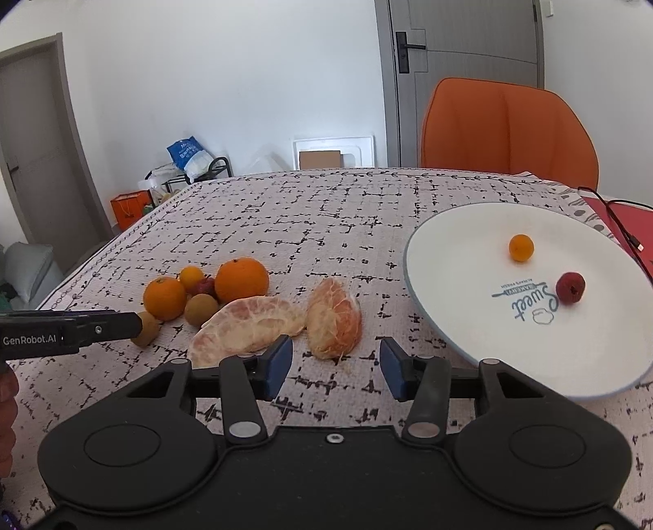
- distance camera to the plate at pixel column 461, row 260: 9 inches.
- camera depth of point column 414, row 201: 14 inches.
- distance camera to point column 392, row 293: 9 inches.
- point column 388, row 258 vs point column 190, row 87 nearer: Point column 388, row 258.
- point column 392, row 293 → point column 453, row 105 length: 22 inches.
